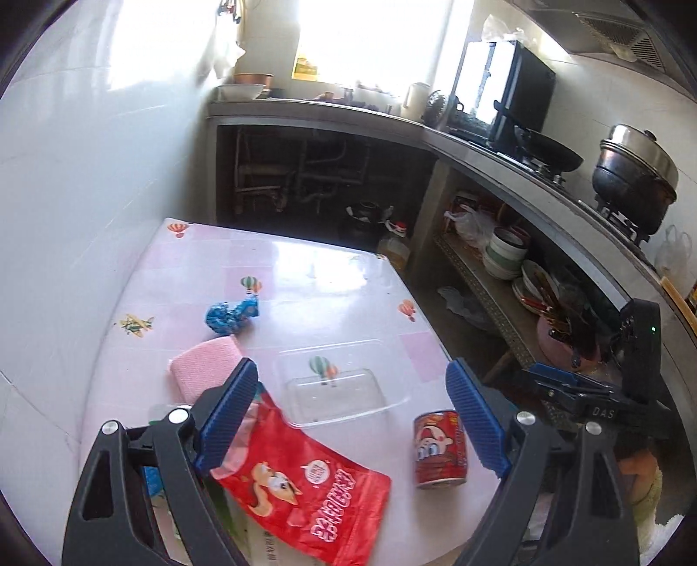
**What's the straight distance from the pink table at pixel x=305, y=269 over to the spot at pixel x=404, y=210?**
Around 120 cm.

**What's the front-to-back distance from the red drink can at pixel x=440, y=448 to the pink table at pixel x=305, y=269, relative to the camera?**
By about 29 cm.

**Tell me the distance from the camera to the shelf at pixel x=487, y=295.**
Somewhere near 83 cm.

